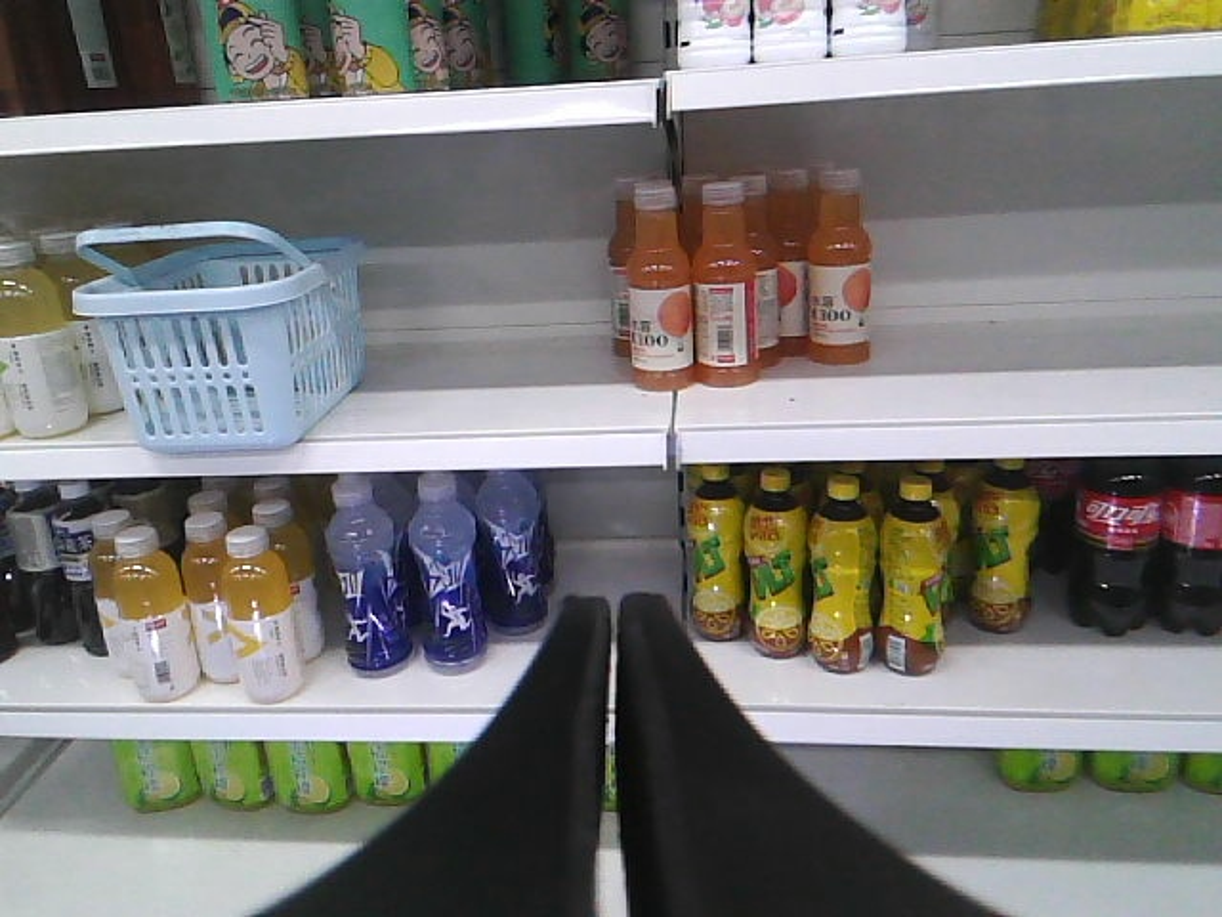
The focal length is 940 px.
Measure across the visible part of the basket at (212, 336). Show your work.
Actual span ≈ 25.9 cm
Edges: (104, 339), (362, 333)
Span in the image = sqrt((362 - 104)^2 + (339 - 333)^2) = 258 px
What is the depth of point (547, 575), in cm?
114.7
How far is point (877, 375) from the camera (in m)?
0.95
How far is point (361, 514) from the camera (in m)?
0.99
